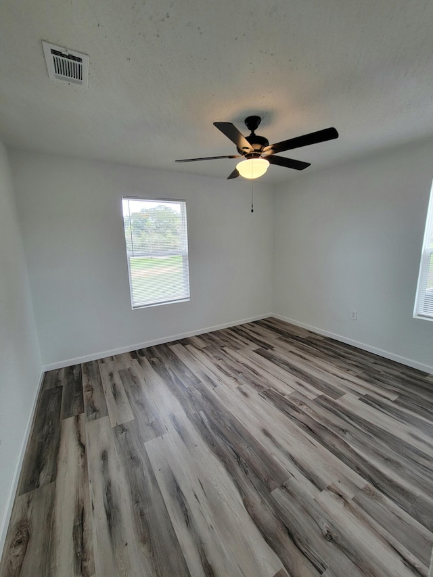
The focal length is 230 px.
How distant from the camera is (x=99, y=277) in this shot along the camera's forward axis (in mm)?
2986

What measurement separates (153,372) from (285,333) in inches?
85.8

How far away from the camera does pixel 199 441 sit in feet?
5.81

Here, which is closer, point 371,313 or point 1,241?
point 1,241

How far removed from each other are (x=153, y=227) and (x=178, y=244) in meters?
0.42

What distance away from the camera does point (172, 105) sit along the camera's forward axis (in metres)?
1.70

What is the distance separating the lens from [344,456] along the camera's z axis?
1625 mm

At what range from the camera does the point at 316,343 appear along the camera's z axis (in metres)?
3.42

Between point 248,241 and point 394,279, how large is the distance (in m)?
2.18

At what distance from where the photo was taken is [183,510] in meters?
1.31

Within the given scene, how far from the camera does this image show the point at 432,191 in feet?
7.98

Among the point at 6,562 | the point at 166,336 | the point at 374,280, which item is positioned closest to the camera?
the point at 6,562

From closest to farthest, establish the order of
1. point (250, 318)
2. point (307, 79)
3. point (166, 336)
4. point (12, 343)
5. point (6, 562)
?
point (6, 562), point (307, 79), point (12, 343), point (166, 336), point (250, 318)

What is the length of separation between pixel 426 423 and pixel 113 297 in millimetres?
3453

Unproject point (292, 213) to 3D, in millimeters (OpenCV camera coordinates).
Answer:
(1301, -1284, 3990)

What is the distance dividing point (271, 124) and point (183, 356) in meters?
2.74

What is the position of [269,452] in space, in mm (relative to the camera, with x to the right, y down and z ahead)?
(379, 1169, 1666)

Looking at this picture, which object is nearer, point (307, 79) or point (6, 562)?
point (6, 562)

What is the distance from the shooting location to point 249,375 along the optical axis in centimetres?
265

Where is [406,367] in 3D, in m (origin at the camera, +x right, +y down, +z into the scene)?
(2.21, 0.92, 2.71)

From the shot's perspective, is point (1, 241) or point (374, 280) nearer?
point (1, 241)

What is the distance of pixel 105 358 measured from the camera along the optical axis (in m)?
3.09

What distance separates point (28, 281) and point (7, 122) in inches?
59.2
